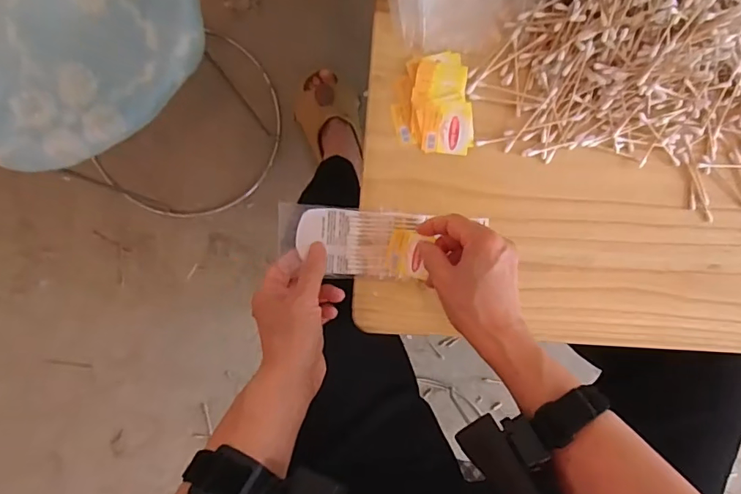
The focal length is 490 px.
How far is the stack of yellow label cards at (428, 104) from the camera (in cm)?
44.6
